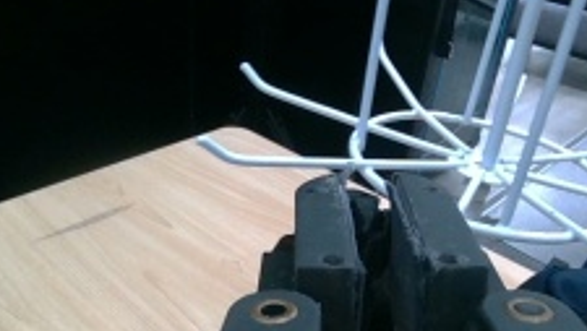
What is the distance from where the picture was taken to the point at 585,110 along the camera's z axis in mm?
2727

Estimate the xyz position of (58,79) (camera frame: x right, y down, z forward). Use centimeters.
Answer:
(-47.3, -17.3, 118.1)

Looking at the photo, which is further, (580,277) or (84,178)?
(84,178)

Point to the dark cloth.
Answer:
(371, 274)

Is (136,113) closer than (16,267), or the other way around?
(16,267)

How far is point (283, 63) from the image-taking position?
1592 mm

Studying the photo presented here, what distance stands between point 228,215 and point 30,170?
85.0 centimetres

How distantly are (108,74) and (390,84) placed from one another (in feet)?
2.265

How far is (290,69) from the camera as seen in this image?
1.580m

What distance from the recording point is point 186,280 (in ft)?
1.445

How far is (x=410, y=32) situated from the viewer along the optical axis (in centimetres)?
144.2

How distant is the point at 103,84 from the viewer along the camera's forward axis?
127.0cm

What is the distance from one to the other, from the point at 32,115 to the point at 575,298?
119.3 centimetres

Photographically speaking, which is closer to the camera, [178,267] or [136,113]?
[178,267]

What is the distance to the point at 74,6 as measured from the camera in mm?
1153

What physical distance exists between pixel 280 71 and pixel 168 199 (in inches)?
43.43

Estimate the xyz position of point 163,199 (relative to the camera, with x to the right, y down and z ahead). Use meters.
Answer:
(-0.122, 0.033, 0.539)

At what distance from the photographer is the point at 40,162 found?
1.227 metres
